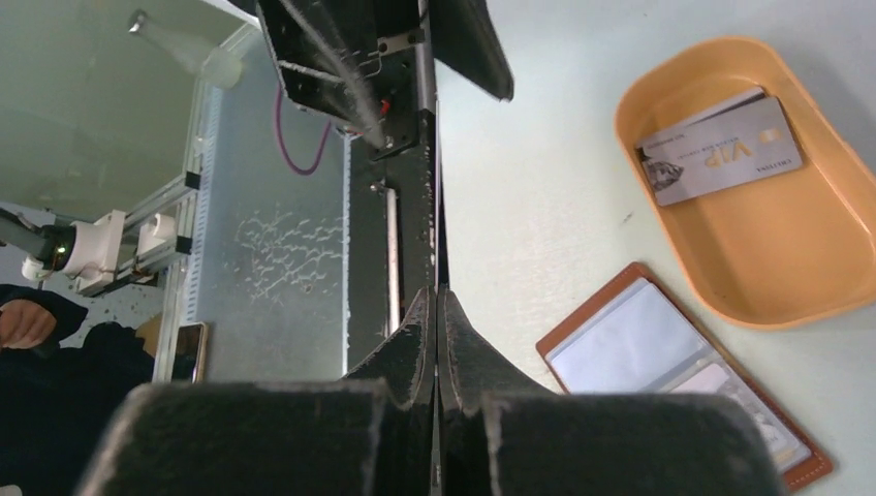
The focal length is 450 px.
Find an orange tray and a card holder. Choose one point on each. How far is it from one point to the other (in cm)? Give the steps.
Orange tray: pixel (771, 238), depth ≈ 28.0 cm
Card holder: pixel (694, 362), depth ≈ 28.3 cm
Offset in the image plane ≈ 9.2 cm
Depth offset = 28.3 − 28.0 = 0.3 cm
Distance = √(offset in the image plane² + depth offset²) = √(9.2² + 0.3²) = 9.2 cm
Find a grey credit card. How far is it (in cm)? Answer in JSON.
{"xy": [734, 149], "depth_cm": 29.9}
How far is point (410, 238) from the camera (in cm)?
46.4
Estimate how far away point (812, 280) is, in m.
0.263
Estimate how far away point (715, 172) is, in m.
0.302
